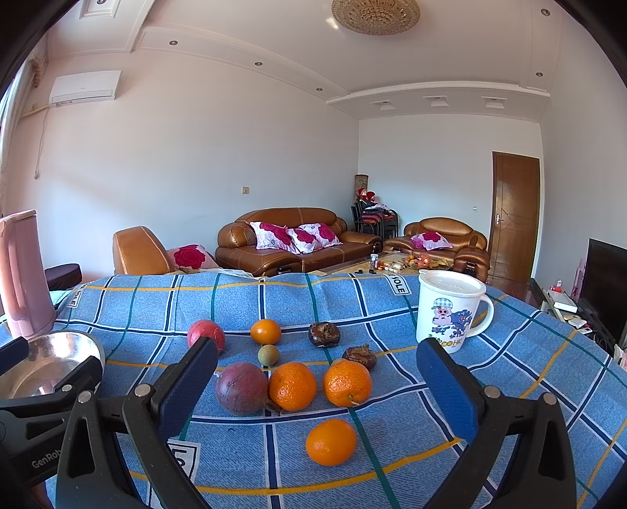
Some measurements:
Estimate depth: the surface at (415, 297). I need it in feet. Answer in JSON. Answer: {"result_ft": 1.3}
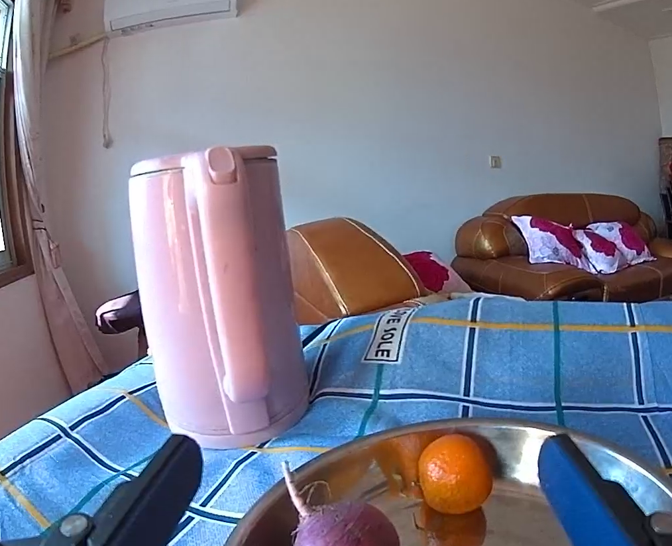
Estimate depth: the surface at (535, 199). I need it in feet. Answer in JSON. Answer: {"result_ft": 8.4}
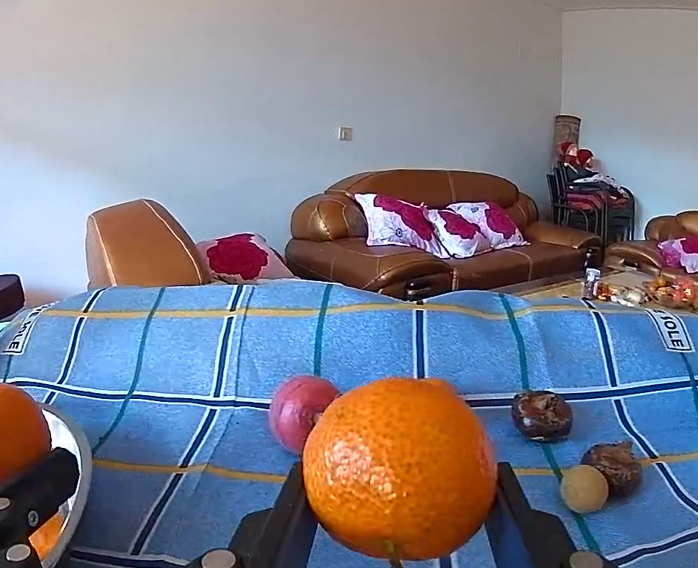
Estimate depth: the surface at (197, 40). I need it in feet. Answer in JSON. Answer: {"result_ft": 7.2}
